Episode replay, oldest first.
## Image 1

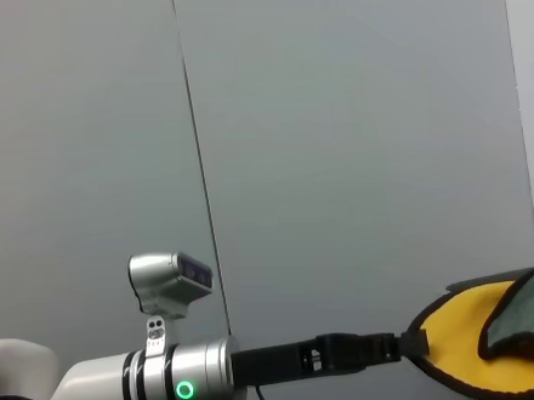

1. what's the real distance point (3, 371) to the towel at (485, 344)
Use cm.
33.4
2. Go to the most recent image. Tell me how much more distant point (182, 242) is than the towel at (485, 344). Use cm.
30.9
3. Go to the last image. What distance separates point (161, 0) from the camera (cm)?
80.1
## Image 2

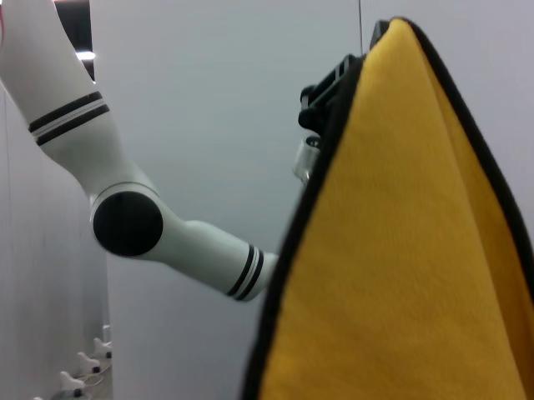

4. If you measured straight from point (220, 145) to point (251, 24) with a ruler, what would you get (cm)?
18.9
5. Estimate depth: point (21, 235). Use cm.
245.5
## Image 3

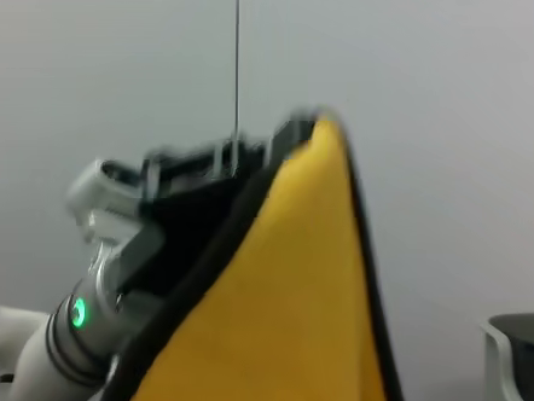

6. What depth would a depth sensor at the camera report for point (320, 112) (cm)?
75.0
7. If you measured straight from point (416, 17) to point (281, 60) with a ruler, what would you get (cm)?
14.7
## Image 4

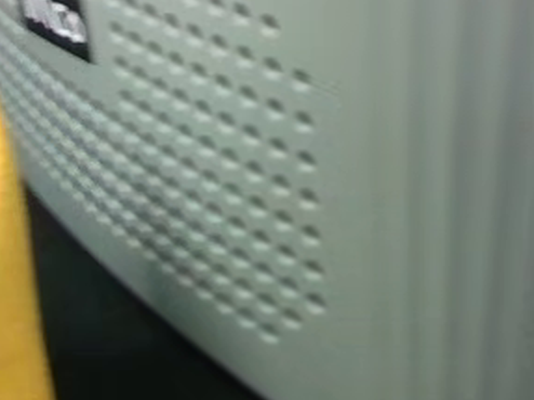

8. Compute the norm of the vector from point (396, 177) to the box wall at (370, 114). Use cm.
1.5
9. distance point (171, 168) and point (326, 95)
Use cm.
8.1
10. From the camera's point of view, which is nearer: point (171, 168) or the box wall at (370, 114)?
box wall at (370, 114)
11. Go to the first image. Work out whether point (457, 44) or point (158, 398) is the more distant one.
point (457, 44)
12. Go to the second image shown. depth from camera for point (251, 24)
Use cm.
76.9
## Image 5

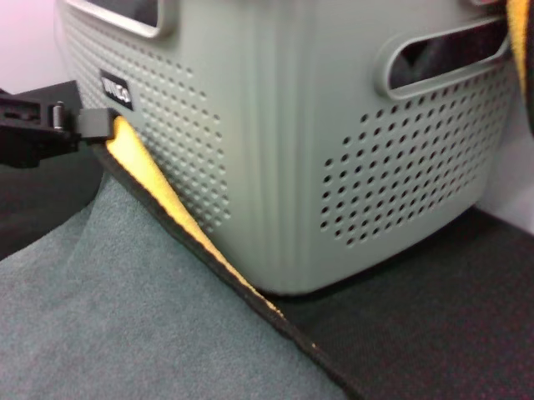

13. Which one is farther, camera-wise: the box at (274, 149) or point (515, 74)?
point (515, 74)
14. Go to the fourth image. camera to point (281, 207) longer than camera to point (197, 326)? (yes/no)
No.
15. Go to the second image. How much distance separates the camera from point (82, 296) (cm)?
322.9
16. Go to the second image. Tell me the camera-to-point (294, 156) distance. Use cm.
76.8
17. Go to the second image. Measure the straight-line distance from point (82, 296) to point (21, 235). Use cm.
89.0
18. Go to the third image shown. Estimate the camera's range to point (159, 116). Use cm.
72.0
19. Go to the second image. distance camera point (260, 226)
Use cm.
76.9
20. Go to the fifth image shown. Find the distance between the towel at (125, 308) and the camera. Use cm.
30.9
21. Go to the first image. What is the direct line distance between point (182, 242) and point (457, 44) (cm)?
40.3
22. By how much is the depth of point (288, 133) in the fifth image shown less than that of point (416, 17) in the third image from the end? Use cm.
51.6
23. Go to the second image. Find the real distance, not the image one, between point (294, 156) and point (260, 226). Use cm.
11.8
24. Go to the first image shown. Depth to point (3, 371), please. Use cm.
52.5
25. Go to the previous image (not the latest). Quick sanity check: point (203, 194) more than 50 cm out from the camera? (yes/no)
No.
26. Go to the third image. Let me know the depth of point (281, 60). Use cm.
73.9
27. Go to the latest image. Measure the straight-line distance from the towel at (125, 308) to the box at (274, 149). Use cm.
14.1
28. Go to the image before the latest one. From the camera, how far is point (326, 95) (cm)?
24.5
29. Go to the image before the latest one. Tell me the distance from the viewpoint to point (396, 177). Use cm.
24.2
